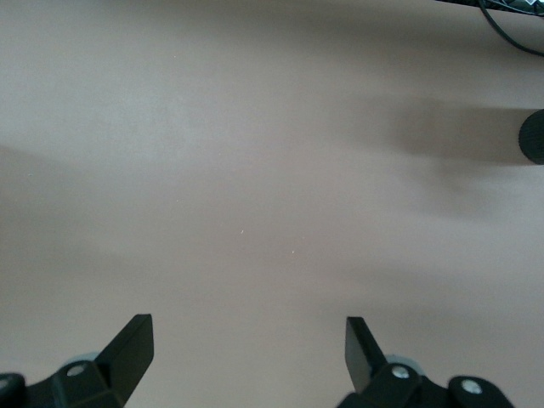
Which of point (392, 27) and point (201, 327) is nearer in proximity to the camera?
point (392, 27)

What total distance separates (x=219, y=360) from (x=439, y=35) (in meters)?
0.702

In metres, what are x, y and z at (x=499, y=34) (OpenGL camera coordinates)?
(0.382, 0.290, -0.553)

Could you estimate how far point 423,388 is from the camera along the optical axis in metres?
0.101

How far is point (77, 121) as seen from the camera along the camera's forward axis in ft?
1.933

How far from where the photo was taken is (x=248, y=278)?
1.974 feet

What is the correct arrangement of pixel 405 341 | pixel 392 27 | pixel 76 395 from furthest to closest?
pixel 405 341 > pixel 392 27 > pixel 76 395

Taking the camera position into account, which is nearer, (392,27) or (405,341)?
(392,27)

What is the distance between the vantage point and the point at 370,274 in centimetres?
59.4

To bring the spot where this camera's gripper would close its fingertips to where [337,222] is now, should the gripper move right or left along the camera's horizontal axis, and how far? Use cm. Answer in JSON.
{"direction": "right", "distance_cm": 12.3}

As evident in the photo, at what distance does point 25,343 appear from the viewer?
627mm

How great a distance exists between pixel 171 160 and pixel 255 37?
0.260m

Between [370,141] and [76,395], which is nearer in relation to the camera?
[76,395]

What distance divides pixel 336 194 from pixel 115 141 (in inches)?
16.06

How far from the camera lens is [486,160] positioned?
571 mm

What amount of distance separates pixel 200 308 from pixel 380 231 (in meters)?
0.358

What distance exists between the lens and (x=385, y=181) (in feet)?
1.902

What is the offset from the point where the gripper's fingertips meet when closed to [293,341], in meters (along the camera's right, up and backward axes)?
(0.047, -0.193, -0.445)

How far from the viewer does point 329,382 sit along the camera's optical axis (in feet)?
2.012

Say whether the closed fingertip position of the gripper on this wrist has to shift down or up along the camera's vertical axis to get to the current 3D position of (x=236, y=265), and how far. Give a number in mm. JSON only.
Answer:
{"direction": "down", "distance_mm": 50}

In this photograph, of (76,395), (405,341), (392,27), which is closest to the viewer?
(76,395)

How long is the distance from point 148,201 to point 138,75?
0.226 m

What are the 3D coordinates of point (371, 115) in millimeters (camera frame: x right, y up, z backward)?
(170, 157, -571)

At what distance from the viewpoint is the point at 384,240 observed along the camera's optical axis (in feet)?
1.930

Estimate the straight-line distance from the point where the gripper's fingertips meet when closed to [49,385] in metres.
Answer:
0.085

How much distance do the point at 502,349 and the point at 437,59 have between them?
53.6 cm

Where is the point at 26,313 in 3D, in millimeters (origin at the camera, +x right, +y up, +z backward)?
(-472, -206, -622)
